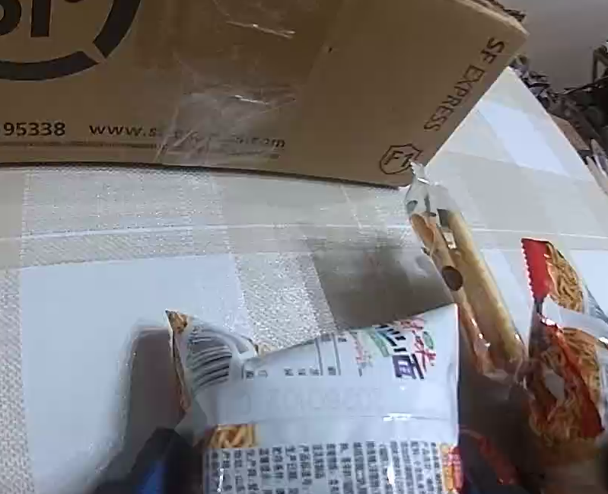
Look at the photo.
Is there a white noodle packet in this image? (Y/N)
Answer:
Y
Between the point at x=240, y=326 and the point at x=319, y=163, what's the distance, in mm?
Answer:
84 mm
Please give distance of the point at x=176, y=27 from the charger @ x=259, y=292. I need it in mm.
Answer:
not found
